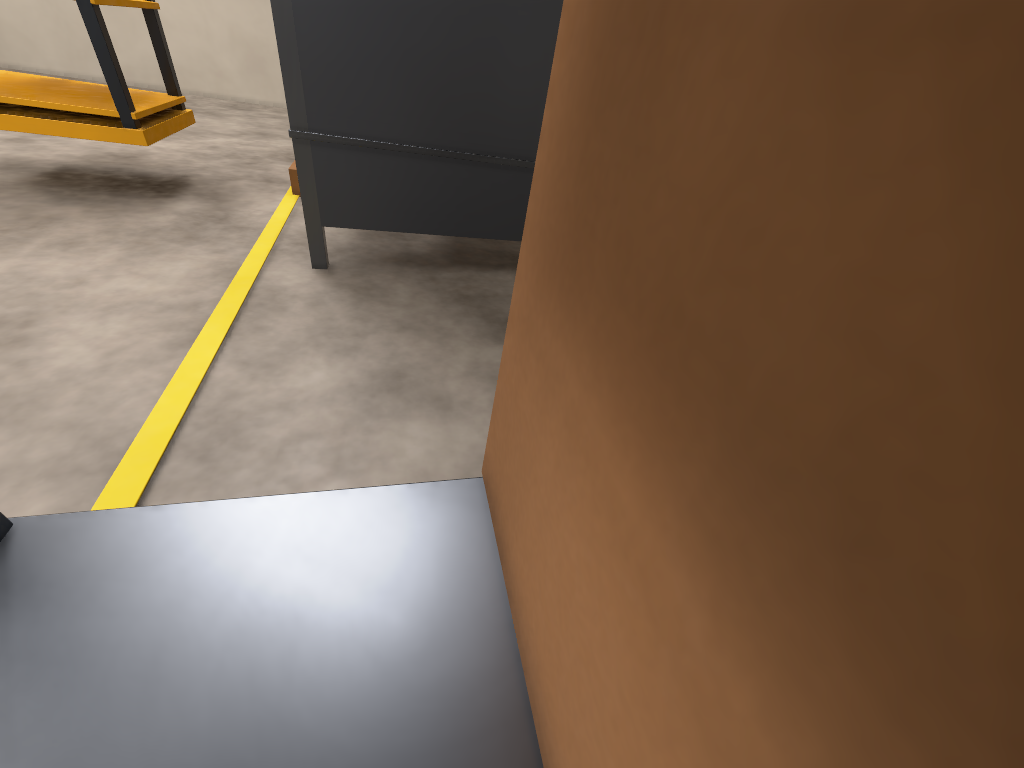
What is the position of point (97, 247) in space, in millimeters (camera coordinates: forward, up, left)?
(1308, 437, 1327)

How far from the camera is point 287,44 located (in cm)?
104.8

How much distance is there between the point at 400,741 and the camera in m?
0.200

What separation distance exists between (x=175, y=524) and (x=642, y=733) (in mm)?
293

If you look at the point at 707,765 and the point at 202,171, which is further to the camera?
the point at 202,171

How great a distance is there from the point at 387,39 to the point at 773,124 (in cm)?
138.6

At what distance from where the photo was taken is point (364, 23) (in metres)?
1.054

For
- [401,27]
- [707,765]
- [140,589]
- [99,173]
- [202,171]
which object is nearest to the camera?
[707,765]

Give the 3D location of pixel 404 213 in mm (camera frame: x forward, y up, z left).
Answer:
(1372, 573, 361)

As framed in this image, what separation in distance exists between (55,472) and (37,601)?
0.733 m

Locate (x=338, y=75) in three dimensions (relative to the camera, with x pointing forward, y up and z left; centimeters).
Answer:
(110.9, 83.7, 47.1)

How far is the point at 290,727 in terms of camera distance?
197 millimetres

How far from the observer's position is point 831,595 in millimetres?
64

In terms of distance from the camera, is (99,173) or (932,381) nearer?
(932,381)

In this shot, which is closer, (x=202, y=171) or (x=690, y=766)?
(x=690, y=766)

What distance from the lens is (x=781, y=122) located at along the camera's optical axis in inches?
2.76

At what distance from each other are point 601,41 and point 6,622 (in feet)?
1.244

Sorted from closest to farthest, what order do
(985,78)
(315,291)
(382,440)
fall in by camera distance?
(985,78)
(382,440)
(315,291)

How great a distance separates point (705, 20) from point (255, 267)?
5.176 ft

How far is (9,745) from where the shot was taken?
179 mm

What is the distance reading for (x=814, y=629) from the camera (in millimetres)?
66

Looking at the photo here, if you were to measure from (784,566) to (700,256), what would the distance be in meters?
0.063

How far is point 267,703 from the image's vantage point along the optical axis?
203mm
